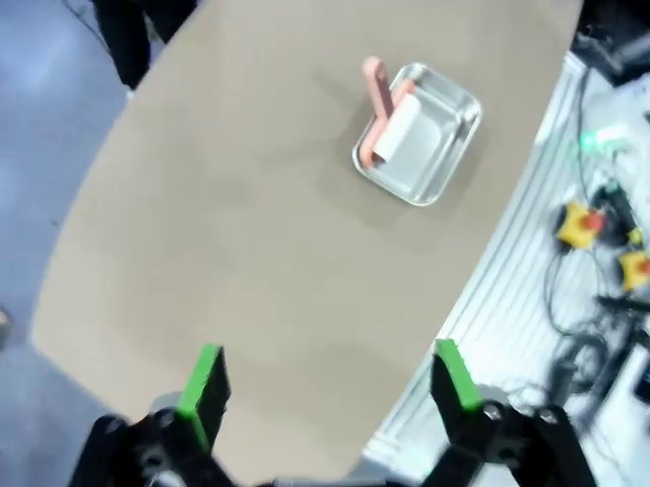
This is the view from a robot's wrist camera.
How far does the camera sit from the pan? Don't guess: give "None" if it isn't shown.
51 centimeters
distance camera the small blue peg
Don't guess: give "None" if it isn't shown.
None
